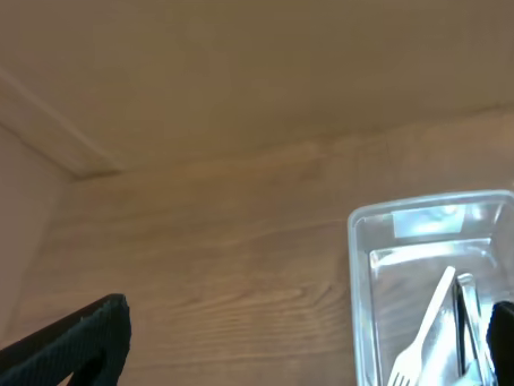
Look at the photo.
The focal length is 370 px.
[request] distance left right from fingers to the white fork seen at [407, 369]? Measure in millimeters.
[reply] Just about 103 millimeters to the right.
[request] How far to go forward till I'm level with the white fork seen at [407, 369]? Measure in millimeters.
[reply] Close to 193 millimeters.
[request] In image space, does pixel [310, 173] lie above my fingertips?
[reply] Yes.
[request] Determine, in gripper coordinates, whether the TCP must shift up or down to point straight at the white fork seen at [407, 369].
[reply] Go down.
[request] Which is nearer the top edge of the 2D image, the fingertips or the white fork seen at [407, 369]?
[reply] The fingertips are nearer the top of the 2D image than the white fork seen at [407, 369].
